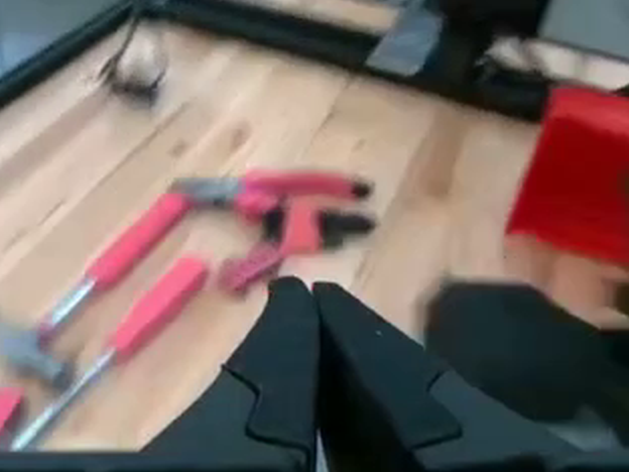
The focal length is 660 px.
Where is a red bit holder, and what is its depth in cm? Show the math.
Location: (579, 208)
Edge pixels: (571, 250), (614, 95)
Size in pixels = √((614 - 571)² + (250 - 95)²) = 161 px
True size ≈ 12.4 cm
Depth = focal length · true size / size in pixels = 660 · 12.4 / 161 = 50.8 cm
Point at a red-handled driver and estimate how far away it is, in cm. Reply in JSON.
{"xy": [162, 301], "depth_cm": 42.6}
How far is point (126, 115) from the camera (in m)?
0.611
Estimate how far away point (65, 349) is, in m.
0.413
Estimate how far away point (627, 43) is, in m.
2.533
